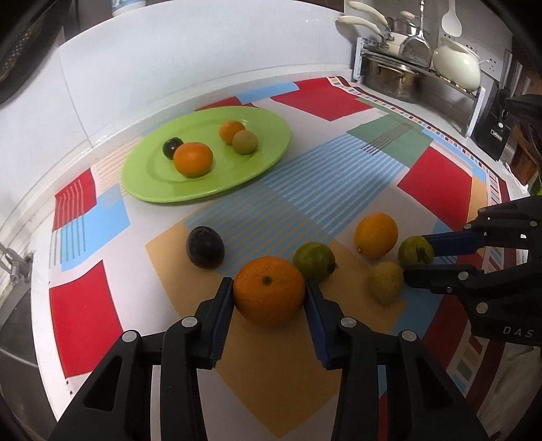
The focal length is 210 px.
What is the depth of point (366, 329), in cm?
7.0
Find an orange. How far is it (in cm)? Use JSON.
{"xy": [269, 290], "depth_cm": 9.8}
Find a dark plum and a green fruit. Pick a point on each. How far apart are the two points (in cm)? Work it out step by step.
Dark plum: at (205, 246), depth ≈ 13.4 cm
Green fruit: at (314, 261), depth ≈ 12.3 cm
Difference across the image ≈ 7.0 cm
Depth difference = 13.4 - 12.3 = 1.1 cm
Total distance = √(difference across the image² + depth difference²) = √(7.0² + 1.1²) = 7.1 cm
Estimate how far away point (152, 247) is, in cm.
16.1
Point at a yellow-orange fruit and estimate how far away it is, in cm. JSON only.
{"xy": [375, 235], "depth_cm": 13.0}
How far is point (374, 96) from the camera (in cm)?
41.0
